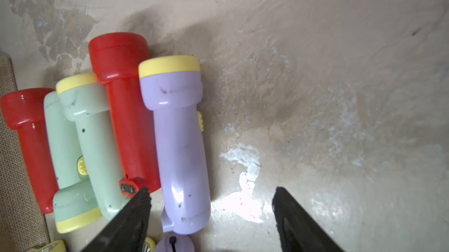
To push the red neighbour @ [127, 113] off the farther of the photo's left and right edges, which side of it do I poke, left or right? Answer: Left
To close up the packing gap between the gripper and the red neighbour @ [127, 113], which direction should the red neighbour @ [127, 113] be pushed, as seen from the camera, left or right? Answer: Right
